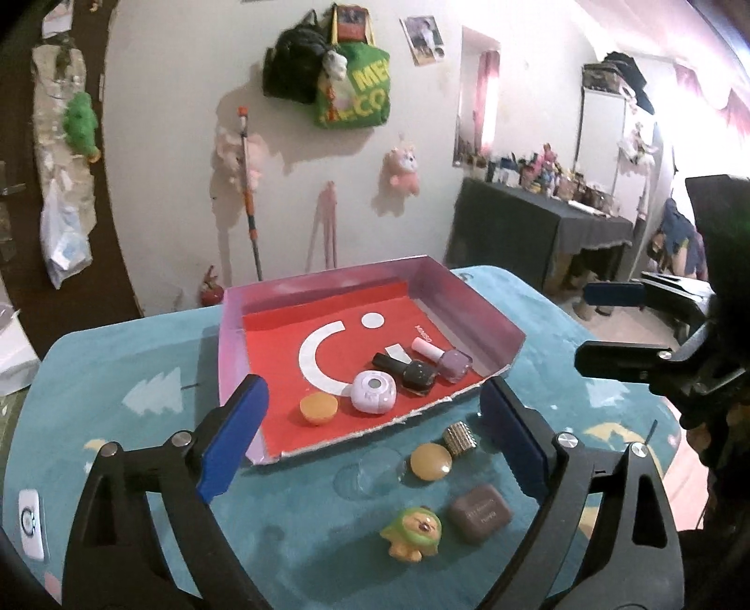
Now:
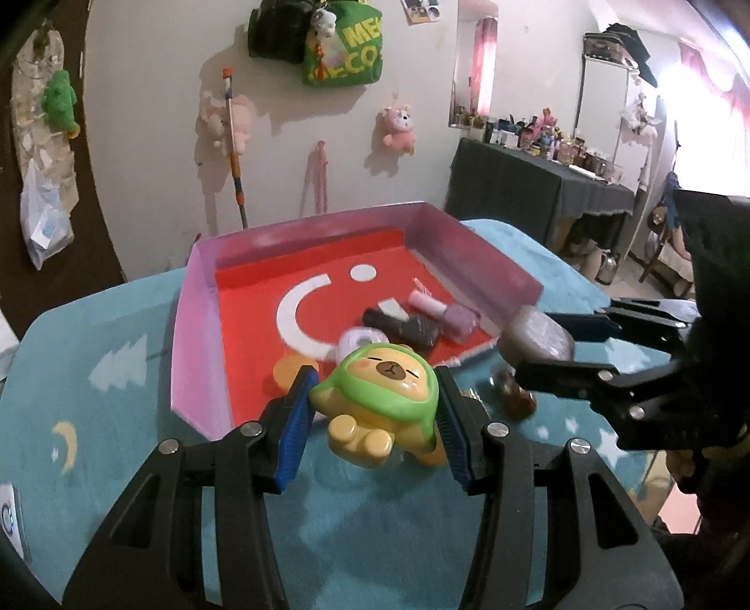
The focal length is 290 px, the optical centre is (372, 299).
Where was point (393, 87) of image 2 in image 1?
[399, 129]
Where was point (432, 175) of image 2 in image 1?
[437, 214]
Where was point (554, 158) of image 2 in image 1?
[554, 195]
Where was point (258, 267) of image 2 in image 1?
[280, 313]
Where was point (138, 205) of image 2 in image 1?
[153, 233]
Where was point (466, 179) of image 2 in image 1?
[469, 219]
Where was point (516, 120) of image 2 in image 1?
[517, 158]
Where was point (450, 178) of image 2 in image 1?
[453, 217]
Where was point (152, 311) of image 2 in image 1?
[182, 346]
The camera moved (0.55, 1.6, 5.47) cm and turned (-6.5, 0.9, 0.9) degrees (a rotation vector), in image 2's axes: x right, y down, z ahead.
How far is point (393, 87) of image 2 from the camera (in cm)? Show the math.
Match in image 1: (399, 129)
Lens distortion: too large to triangulate
Depth by eye: about 107.3 cm
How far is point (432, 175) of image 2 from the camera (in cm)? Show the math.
Match in image 1: (437, 214)
Lens distortion: too large to triangulate
Depth by eye: about 146.0 cm
